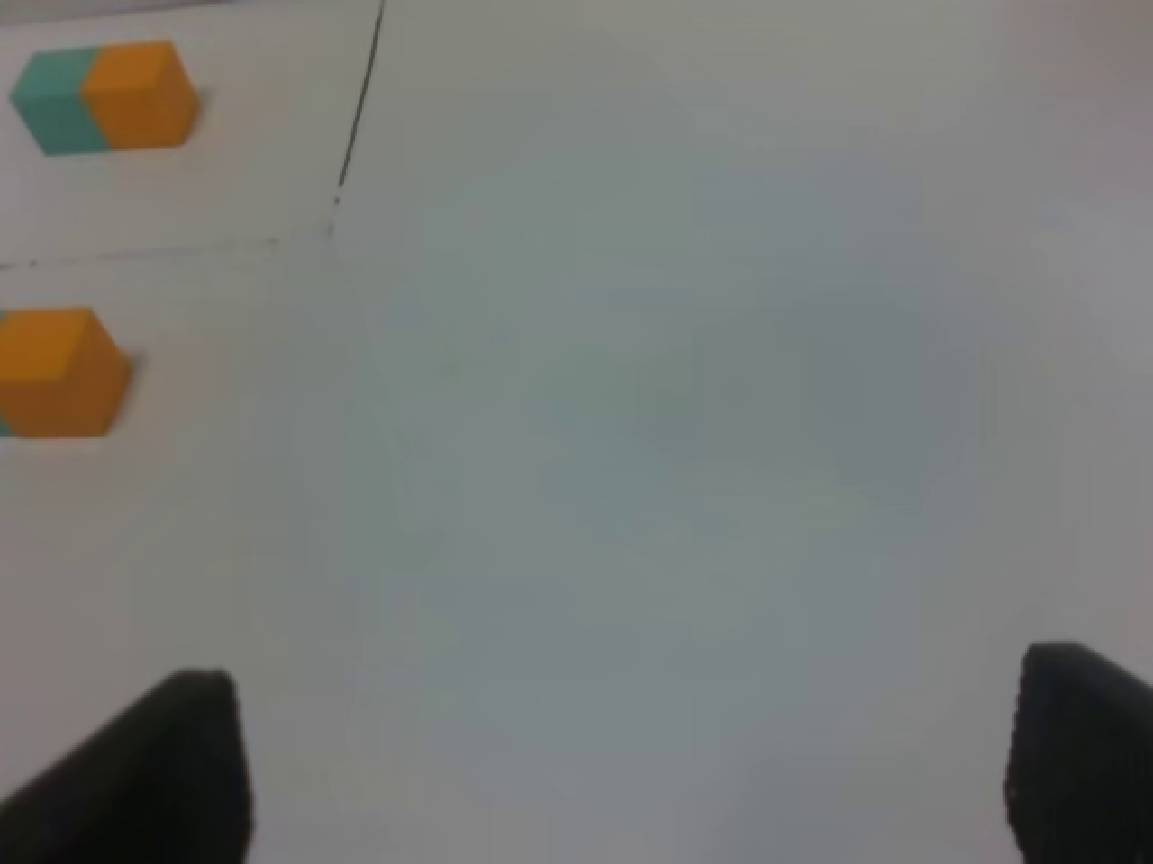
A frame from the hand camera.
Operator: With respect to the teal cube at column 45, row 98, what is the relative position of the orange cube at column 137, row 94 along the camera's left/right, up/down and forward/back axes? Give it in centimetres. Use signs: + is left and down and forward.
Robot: (-4.9, -0.1, -0.4)
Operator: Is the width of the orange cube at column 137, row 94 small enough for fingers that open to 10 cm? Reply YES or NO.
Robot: YES
